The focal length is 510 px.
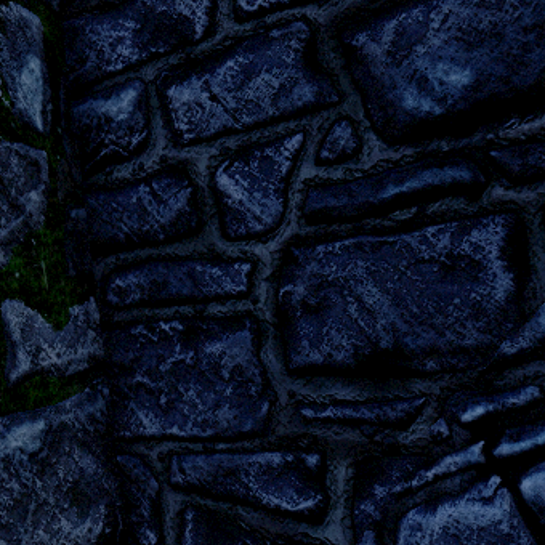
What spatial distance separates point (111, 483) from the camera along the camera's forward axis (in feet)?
7.20

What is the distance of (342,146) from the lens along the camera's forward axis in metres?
2.00

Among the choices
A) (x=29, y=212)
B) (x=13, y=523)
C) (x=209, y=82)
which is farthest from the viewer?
(x=209, y=82)

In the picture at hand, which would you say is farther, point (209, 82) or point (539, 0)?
point (209, 82)

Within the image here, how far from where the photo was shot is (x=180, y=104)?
219 cm

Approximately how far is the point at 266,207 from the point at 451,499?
4.01 feet

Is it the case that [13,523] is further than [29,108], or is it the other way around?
[29,108]

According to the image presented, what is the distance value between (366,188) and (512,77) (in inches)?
22.2

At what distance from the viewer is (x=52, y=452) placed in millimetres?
1869

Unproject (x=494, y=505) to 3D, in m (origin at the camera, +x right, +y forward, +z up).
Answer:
(0.68, 1.72, -0.74)

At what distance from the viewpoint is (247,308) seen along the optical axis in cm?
210

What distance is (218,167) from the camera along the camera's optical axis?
7.02ft

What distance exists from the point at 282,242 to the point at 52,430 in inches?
46.1

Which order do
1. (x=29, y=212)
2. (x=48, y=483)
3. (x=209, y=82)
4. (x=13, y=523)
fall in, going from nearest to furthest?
(x=13, y=523)
(x=48, y=483)
(x=29, y=212)
(x=209, y=82)

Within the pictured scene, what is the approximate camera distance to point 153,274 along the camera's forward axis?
7.29 feet

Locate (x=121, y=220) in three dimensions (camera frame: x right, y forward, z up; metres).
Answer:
(-0.70, 2.27, 0.24)

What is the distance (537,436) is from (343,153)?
3.73 ft

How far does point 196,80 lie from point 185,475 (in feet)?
5.55

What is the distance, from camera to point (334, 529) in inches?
78.6

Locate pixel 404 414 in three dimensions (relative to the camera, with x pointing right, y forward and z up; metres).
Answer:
(0.46, 1.93, -0.51)

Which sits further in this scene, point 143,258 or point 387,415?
point 143,258

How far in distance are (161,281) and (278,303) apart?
54cm

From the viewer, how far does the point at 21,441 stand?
1.73 m
